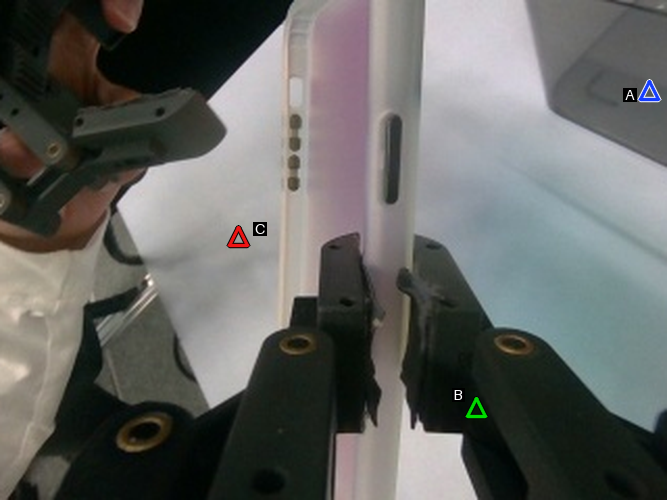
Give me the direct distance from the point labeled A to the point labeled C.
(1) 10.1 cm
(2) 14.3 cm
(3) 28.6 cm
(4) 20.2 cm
(3)

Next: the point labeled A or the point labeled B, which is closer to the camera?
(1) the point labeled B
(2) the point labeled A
(1)

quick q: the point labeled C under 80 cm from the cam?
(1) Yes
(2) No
(1)

